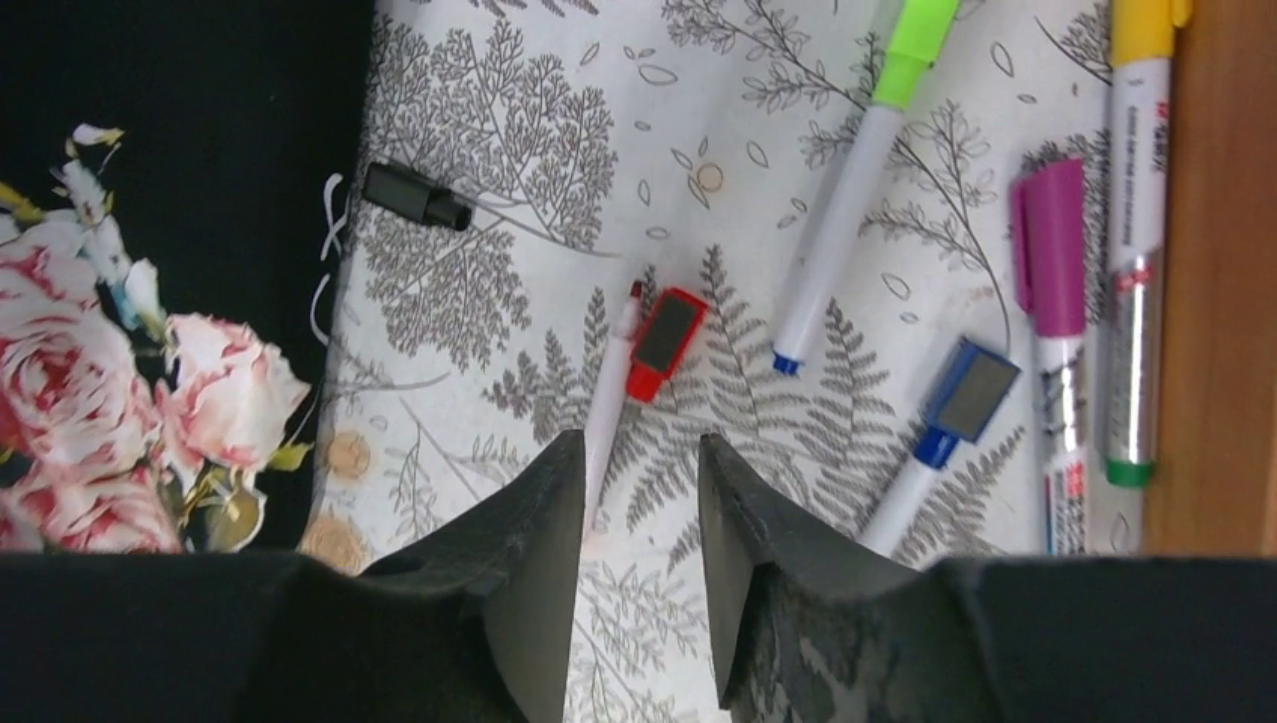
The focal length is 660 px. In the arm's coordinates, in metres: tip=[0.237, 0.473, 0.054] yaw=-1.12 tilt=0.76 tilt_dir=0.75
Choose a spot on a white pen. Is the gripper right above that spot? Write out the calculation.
White pen: pixel (613, 368)
Going straight down, the gripper lands at: (688, 400)
Gap right in the image ~ -0.022 m
Gap up in the image ~ 0.010 m
Image right, in the arm's axes = (cos(yaw), sin(yaw)) = (cos(-1.12), sin(-1.12)) = (0.436, -0.900)
Image up, in the arm's axes = (-sin(yaw), cos(yaw)) = (0.900, 0.436)
Move = gap right * image right + gap up * image up = -0.022 * (0.436, -0.900) + 0.010 * (0.900, 0.436) = (-0.001, 0.024) m
Goal = tip + move = (0.237, 0.473) + (-0.001, 0.024) = (0.236, 0.497) m
Distance to move = sqrt((-0.001)**2 + 0.024**2) = 0.024 m
Lined up (within 0.02 m)? 0.024 >= 0.02, so no
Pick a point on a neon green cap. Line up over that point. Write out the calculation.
Neon green cap: pixel (919, 33)
Going straight down, the gripper lands at: (688, 400)
Gap right in the image ~ 0.058 m
Gap up in the image ~ 0.094 m
Image right, in the arm's axes = (cos(yaw), sin(yaw)) = (cos(-1.12), sin(-1.12)) = (0.436, -0.900)
Image up, in the arm's axes = (-sin(yaw), cos(yaw)) = (0.900, 0.436)
Move = gap right * image right + gap up * image up = 0.058 * (0.436, -0.900) + 0.094 * (0.900, 0.436) = (0.110, -0.011) m
Goal = tip + move = (0.237, 0.473) + (0.110, -0.011) = (0.347, 0.462) m
Distance to move = sqrt(0.110**2 + (-0.011)**2) = 0.111 m
Lined up already (within 0.02 m)? 0.111 >= 0.02, so no
